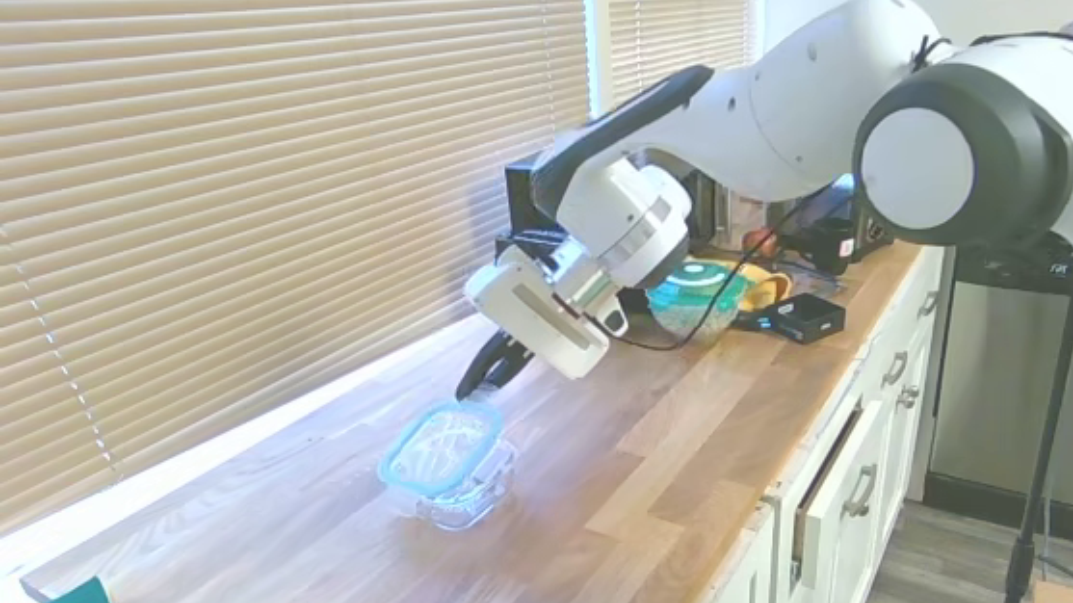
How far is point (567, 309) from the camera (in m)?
0.87
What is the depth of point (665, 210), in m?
0.77
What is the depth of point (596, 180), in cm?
73.1
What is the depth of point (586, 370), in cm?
94.5
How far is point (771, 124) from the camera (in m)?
0.56
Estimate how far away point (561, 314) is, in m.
0.89
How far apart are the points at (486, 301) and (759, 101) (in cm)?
38.4
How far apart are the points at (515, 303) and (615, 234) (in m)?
0.16
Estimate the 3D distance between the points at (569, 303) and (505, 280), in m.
0.08
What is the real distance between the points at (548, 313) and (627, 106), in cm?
27.8
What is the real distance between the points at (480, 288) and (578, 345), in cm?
15.6
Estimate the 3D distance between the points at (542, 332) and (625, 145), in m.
0.28
